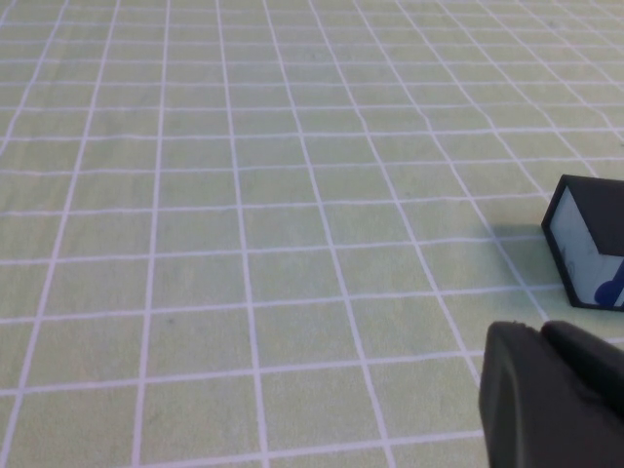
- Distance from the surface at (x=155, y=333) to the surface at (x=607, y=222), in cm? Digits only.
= 22.7
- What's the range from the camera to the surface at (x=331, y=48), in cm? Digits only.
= 53.6
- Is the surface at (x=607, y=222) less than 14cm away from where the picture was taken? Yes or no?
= no
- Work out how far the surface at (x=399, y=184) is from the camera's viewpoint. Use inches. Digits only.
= 14.8
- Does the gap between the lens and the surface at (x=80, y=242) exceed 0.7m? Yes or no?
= no
